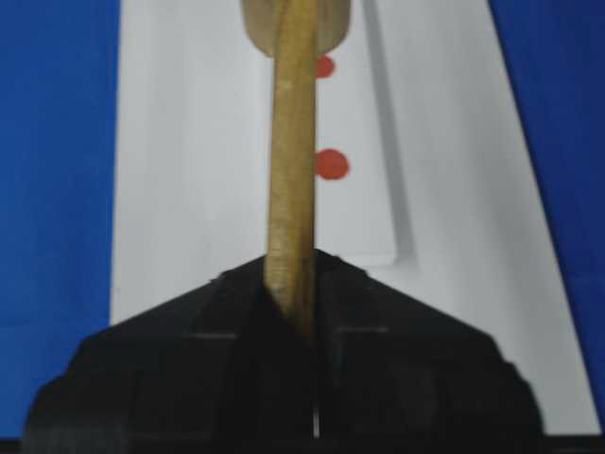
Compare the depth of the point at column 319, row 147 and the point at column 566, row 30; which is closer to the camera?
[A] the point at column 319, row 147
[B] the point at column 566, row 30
[A] the point at column 319, row 147

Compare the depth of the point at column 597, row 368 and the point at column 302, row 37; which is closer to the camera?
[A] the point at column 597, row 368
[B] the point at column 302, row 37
[B] the point at column 302, row 37

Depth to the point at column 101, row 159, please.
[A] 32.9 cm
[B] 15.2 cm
[A] 32.9 cm

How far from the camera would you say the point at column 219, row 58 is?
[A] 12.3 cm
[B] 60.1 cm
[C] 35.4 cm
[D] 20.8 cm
[C] 35.4 cm

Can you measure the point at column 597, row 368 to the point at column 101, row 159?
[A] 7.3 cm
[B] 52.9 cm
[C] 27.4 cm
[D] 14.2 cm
[C] 27.4 cm

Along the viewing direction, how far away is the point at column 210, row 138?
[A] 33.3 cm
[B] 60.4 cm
[A] 33.3 cm

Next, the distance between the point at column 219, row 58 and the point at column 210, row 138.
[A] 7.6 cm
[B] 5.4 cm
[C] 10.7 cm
[B] 5.4 cm

